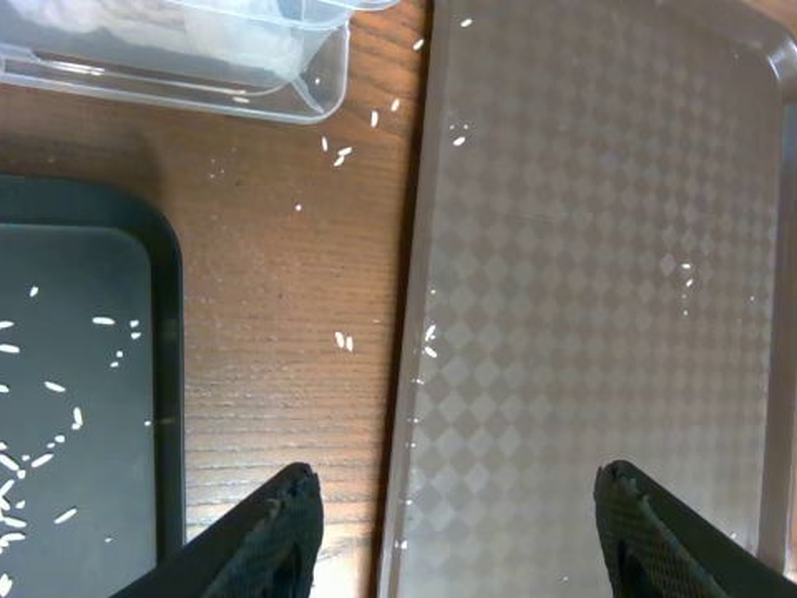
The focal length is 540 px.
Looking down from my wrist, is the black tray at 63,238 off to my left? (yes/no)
yes
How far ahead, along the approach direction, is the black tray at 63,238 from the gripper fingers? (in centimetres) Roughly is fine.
roughly 11 centimetres
